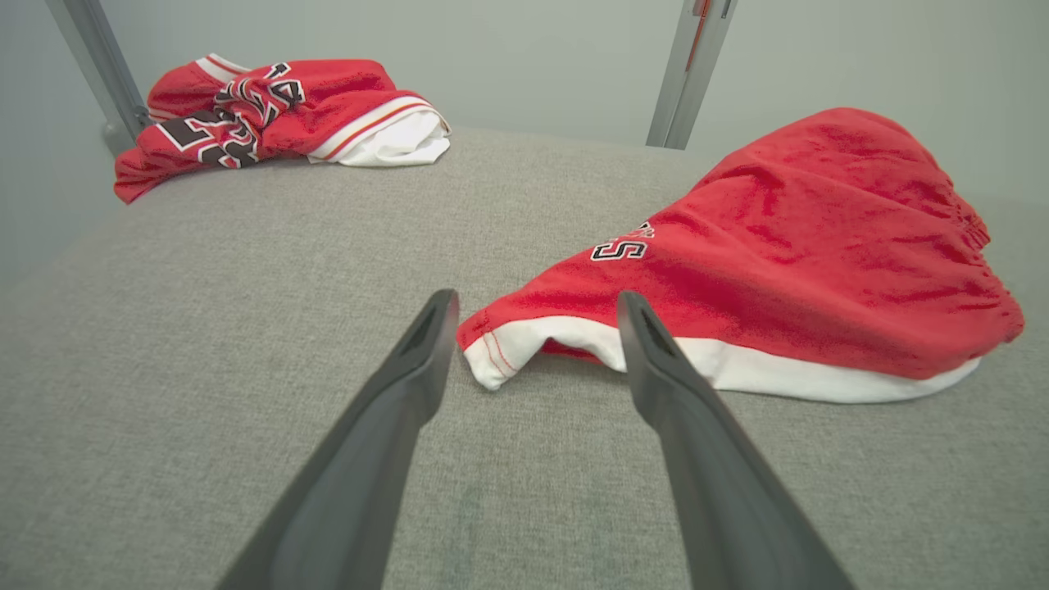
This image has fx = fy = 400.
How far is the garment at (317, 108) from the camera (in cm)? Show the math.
True size ≈ 22.5 cm
Edges: (143, 131), (420, 95)
Size in the image = √((420 − 143)² + (131 − 95)²) = 279 px
Distance = focal length × true size / size in the image = 400 × 22.5 / 279 = 32.3 cm
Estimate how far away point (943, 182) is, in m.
0.22
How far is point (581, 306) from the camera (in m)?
0.19
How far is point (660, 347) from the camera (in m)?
0.09
